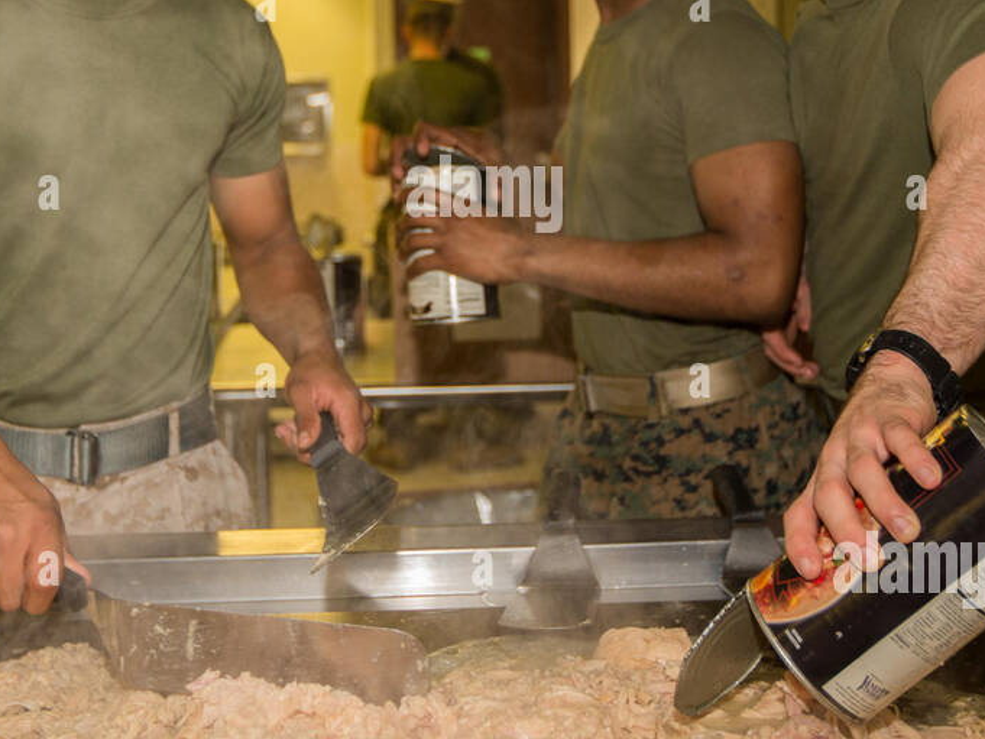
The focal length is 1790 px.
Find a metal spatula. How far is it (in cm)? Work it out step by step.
Location: (245, 645)
Edges: (57, 600), (425, 671)
Size in the image = √((425 - 57)² + (671 - 600)²) = 375 px
Real size ≈ 25.7 cm
Depth = focal length × real size / size in the image = 1790 × 25.7 / 375 = 122.7 cm
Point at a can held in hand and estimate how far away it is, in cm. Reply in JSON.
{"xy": [922, 576], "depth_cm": 103.8}
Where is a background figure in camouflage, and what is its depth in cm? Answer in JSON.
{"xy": [655, 181], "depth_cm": 185.0}
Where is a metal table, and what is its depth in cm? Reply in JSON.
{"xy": [261, 412], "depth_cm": 221.1}
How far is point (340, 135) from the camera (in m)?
2.282
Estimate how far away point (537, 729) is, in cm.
117.8
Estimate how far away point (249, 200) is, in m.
1.722
